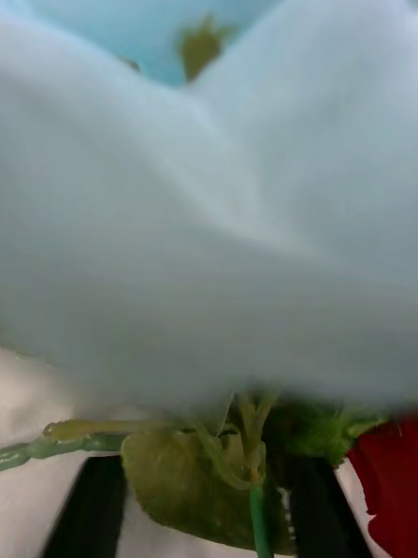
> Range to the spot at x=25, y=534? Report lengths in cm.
9.9
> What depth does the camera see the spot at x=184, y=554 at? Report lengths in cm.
11.1
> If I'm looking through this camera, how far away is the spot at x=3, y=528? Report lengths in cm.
9.8
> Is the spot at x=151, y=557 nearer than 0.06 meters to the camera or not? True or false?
False.
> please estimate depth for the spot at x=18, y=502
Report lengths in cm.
9.7
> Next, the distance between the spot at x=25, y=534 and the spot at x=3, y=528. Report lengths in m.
0.006
